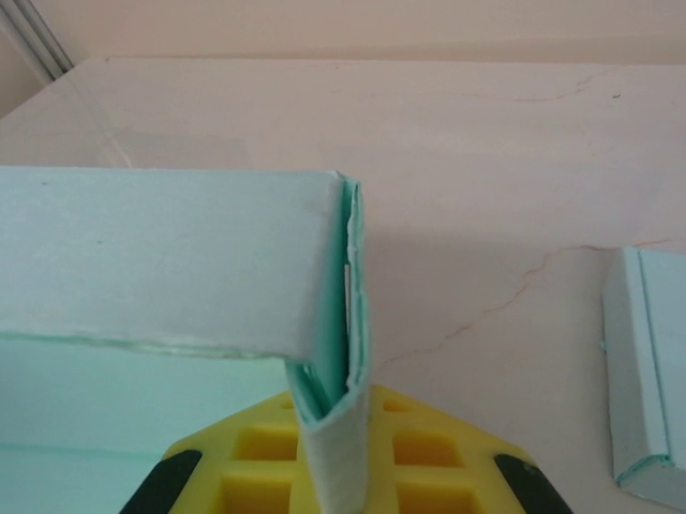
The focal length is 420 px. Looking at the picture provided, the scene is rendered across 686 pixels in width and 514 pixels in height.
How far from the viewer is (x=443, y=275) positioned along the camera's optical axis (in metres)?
0.262

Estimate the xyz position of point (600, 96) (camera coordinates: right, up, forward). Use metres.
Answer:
(0.220, 0.135, 0.352)

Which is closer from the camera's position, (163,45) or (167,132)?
(167,132)

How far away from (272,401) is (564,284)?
217 millimetres

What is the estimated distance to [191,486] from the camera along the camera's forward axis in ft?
0.182

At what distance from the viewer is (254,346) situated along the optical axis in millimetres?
50

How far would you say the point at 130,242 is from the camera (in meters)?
0.062

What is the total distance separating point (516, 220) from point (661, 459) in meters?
0.165

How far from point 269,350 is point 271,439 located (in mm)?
30

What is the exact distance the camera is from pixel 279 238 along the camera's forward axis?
6.2 cm

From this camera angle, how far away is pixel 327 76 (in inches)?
17.76

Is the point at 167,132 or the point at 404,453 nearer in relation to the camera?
the point at 404,453

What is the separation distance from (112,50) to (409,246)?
554mm

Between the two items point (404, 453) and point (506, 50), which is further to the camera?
point (506, 50)

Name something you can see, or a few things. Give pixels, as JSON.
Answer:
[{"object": "paper box", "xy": [332, 353]}]

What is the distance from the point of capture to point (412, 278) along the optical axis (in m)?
0.265

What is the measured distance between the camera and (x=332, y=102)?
41.6 centimetres

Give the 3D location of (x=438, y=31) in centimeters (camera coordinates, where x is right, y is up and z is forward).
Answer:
(9.9, 22.8, 42.3)
